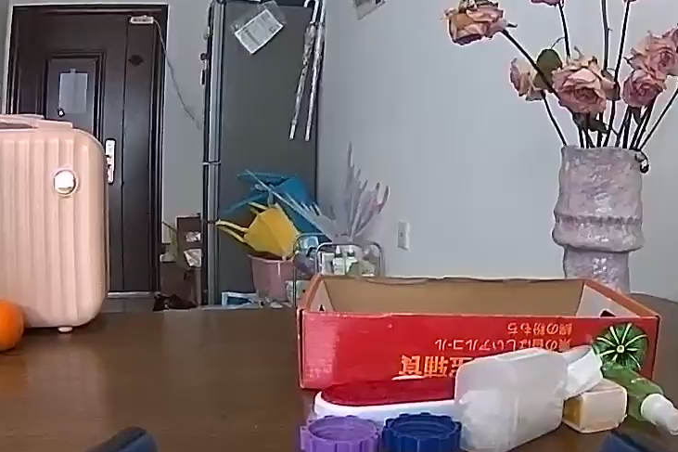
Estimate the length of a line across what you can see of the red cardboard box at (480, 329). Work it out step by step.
Actual size ≈ 32.6 cm
Edge pixels: (299, 333), (658, 327)
Size in pixels = √((658 − 299)² + (333 − 327)²) = 359 px
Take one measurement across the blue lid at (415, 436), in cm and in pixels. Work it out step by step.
Actual size ≈ 5.3 cm
Edge pixels: (382, 435), (460, 439)
Size in pixels = √((460 − 382)² + (439 − 435)²) = 78 px
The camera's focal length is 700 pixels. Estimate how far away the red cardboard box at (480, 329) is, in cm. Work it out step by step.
Depth = focal length × actual size / size in pixels = 700 × 32.6 / 359 = 63.6 cm
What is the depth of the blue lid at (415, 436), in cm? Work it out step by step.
Depth = focal length × actual size / size in pixels = 700 × 5.3 / 78 = 47.6 cm
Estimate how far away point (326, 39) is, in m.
3.313
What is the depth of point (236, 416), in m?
0.526
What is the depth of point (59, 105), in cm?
456.5
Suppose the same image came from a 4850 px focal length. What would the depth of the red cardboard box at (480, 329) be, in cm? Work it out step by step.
Depth = focal length × actual size / size in pixels = 4850 × 32.6 / 359 = 440.4 cm
